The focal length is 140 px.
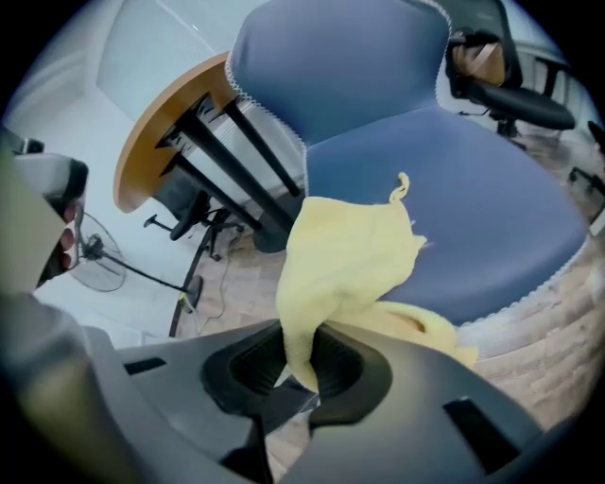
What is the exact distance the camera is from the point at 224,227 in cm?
120.2

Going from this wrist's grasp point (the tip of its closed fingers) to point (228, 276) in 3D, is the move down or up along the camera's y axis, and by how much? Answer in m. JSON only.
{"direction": "down", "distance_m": 0.168}

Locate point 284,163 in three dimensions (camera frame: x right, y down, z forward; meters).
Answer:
(-0.151, -0.668, 1.039)

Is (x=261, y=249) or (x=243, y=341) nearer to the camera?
(x=243, y=341)

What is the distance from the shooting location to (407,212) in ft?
0.39

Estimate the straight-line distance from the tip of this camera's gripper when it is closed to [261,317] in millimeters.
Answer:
670

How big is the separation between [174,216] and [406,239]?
1823 mm

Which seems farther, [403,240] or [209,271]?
[209,271]

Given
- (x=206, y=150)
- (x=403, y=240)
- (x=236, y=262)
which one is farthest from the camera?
(x=236, y=262)

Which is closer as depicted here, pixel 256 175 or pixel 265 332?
pixel 265 332

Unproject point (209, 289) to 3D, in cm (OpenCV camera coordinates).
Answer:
(-76.7, 35.4, 102.3)

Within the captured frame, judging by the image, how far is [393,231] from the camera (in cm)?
10.9

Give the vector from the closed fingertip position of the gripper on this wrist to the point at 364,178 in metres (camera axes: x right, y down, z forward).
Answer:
(0.088, -0.144, 0.063)

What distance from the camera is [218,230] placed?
4.156ft

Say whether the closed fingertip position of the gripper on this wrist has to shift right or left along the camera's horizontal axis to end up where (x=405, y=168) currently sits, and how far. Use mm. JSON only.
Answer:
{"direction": "right", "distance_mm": 133}

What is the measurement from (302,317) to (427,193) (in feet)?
0.54

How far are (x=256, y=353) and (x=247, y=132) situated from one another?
875 mm

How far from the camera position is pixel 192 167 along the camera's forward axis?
0.57 m

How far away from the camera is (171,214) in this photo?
117.1 cm

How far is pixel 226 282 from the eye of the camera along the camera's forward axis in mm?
947

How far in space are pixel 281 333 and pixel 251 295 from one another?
30.04 inches

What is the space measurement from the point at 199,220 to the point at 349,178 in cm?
132.5

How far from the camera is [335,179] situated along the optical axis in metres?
0.20

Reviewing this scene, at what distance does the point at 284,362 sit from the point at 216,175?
5.300 feet

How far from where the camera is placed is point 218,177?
122.8 cm

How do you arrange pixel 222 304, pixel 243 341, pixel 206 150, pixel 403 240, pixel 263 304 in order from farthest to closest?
pixel 222 304 → pixel 263 304 → pixel 206 150 → pixel 403 240 → pixel 243 341

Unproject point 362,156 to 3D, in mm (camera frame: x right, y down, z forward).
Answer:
(94, -142, 193)
